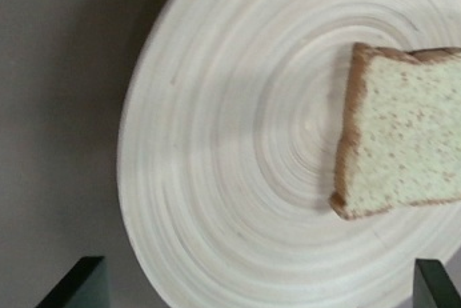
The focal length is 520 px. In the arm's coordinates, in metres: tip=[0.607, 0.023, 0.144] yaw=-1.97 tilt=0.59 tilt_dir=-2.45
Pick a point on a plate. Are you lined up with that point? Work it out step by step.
Plate: pixel (249, 128)
Going straight down, the gripper lands at: (156, 154)
Offset right in the picture ≈ 0.060 m
Offset up in the picture ≈ -0.008 m (as if seen from straight overhead; perspective puts the point's pixel above the landing spot)
Picture right, in the arm's axes = (cos(yaw), sin(yaw)) = (cos(-1.97), sin(-1.97)) = (-0.389, -0.921)
Picture up, in the arm's axes = (-sin(yaw), cos(yaw)) = (0.921, -0.389)
Move = offset right * picture right + offset up * picture up = 0.060 * (-0.389, -0.921) + (-0.008) * (0.921, -0.389) = (-0.031, -0.052) m
Target = tip + move = (0.607, 0.023) + (-0.031, -0.052) = (0.576, -0.029) m
Length of the move = sqrt((-0.031)^2 + (-0.052)^2) = 0.061 m
Lined up (within 0.02 m)? 0.061 >= 0.02, so no
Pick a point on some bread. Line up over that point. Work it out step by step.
Bread: pixel (428, 128)
Going straight down, the gripper lands at: (156, 154)
Offset right in the picture ≈ 0.184 m
Offset up in the picture ≈ -0.030 m (as if seen from straight overhead; perspective puts the point's pixel above the landing spot)
Picture right, in the arm's axes = (cos(yaw), sin(yaw)) = (cos(-1.97), sin(-1.97)) = (-0.389, -0.921)
Picture up, in the arm's axes = (-sin(yaw), cos(yaw)) = (0.921, -0.389)
Move = offset right * picture right + offset up * picture up = 0.184 * (-0.389, -0.921) + (-0.030) * (0.921, -0.389) = (-0.099, -0.158) m
Target = tip + move = (0.607, 0.023) + (-0.099, -0.158) = (0.508, -0.135) m
Length of the move = sqrt((-0.099)^2 + (-0.158)^2) = 0.186 m
Lined up already (within 0.02 m)? 0.186 >= 0.02, so no
